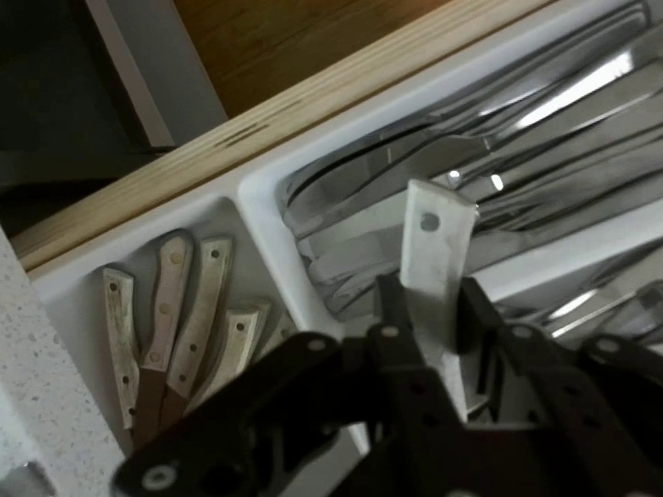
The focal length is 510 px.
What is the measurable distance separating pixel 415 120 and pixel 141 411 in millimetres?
258

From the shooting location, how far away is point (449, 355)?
157mm

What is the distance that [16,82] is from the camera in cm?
58.6

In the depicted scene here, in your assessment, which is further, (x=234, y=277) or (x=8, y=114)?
(x=8, y=114)

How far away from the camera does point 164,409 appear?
1.118 feet

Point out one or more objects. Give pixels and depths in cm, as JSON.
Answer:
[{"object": "knife", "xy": [437, 237], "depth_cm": 15.5}]

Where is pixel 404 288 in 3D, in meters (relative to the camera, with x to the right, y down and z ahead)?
(0.022, 0.012, 0.155)

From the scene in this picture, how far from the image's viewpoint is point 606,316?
0.289m

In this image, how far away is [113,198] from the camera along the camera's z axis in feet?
0.827

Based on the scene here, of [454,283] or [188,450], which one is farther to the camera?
[454,283]

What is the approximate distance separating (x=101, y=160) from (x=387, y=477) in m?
0.331

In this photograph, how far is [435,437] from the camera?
0.267 feet

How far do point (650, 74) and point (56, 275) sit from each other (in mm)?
354

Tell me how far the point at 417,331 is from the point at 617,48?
20.4cm

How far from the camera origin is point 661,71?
10.26 inches

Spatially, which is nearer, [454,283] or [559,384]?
[559,384]

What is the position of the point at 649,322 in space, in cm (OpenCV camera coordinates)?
(17.9, 4.2, 28.6)

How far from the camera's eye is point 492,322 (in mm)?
130
